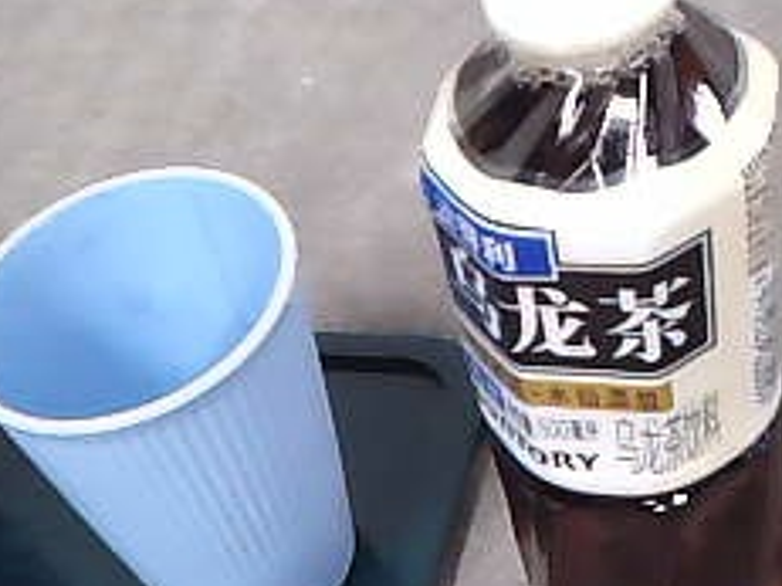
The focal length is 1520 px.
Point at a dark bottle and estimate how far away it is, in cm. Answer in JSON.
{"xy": [597, 140], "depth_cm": 24.1}
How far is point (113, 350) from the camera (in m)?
0.396
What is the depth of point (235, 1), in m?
0.604
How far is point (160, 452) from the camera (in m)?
0.332
